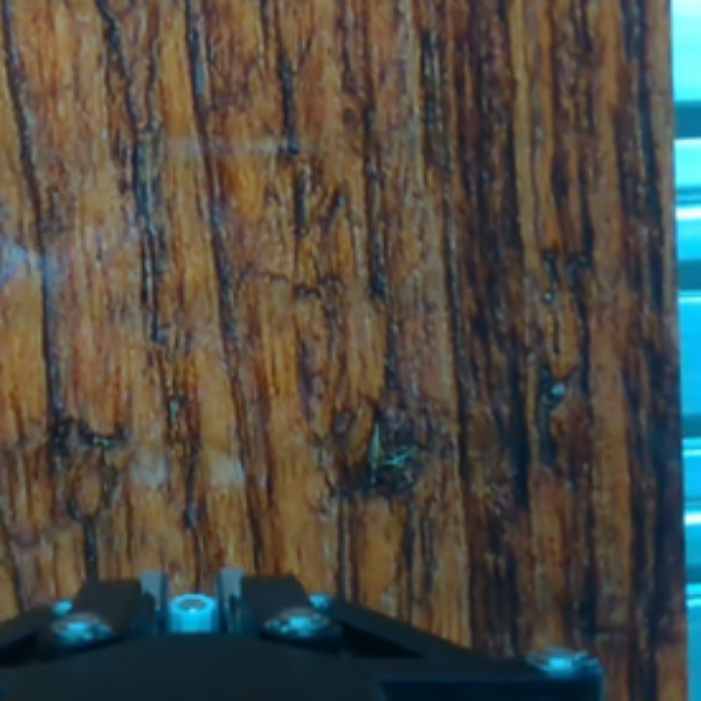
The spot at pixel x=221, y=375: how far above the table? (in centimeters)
Roughly 0.0 cm.
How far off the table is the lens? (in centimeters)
Roughly 28.5 cm.
